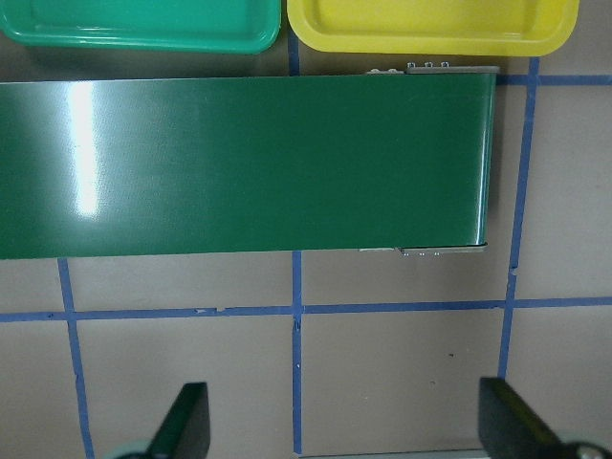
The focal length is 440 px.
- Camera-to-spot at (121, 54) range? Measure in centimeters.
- Approx. 42.1 centimeters
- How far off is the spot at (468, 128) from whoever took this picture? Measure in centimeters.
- Approx. 38.4 centimeters
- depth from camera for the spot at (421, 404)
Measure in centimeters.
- Approx. 52.4 centimeters
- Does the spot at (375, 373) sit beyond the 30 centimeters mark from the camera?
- Yes
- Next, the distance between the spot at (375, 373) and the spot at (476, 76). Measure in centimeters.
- Approx. 33.1 centimeters
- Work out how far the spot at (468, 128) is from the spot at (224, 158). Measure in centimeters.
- Approx. 21.2 centimeters
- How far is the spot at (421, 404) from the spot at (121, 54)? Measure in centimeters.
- Approx. 49.5 centimeters
